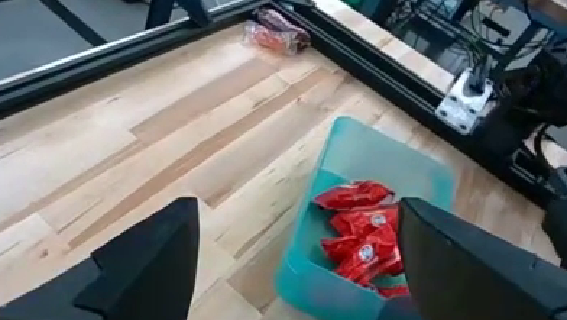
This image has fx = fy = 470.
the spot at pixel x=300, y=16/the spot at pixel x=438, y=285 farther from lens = The spot at pixel x=300, y=16
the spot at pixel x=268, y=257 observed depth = 40 cm
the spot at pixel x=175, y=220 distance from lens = 9 cm
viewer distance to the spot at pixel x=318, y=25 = 70 cm
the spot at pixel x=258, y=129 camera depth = 51 cm
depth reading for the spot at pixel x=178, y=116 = 48 cm
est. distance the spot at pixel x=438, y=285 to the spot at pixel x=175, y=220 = 5 cm
